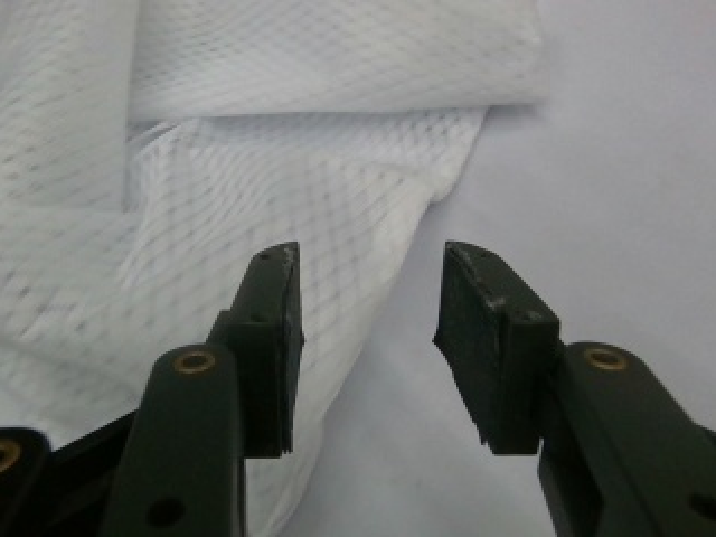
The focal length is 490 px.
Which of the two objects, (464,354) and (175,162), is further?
(175,162)

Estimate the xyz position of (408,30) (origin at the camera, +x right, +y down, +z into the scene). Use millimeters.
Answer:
(21, -99, 201)

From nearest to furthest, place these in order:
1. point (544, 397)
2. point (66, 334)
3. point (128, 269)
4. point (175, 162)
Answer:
point (544, 397) < point (66, 334) < point (128, 269) < point (175, 162)

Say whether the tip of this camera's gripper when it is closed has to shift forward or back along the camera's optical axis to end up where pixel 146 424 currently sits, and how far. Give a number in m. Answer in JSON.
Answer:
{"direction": "back", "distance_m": 0.056}

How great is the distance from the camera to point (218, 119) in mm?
212

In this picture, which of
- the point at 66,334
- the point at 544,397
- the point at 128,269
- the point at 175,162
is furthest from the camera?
the point at 175,162

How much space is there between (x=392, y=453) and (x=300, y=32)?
17.5 cm

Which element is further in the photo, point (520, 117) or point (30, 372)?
point (520, 117)

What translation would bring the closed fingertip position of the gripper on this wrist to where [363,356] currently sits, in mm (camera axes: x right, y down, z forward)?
(-4, 25, 58)

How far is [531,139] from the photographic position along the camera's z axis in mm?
205

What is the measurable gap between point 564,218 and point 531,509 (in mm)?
103

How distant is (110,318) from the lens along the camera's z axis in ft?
0.47

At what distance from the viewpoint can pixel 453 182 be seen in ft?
0.65

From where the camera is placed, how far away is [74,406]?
0.14 m

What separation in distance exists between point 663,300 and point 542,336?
0.12 metres

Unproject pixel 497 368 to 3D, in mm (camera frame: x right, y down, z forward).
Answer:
(21, 15, 74)

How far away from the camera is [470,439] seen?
0.15 meters

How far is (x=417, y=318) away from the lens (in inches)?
6.90

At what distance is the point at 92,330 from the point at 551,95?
0.664ft

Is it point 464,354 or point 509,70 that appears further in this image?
point 509,70

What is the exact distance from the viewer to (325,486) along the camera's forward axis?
15.3 centimetres

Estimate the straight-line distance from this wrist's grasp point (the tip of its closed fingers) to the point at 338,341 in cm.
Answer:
3.5

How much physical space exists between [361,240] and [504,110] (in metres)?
0.10

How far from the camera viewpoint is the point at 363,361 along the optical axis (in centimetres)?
17.1

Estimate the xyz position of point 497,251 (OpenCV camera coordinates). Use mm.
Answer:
(52, -6, 184)

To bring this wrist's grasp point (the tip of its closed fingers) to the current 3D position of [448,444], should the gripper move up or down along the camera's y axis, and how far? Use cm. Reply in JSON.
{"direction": "down", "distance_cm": 5.0}

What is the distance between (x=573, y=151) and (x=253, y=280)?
166 millimetres
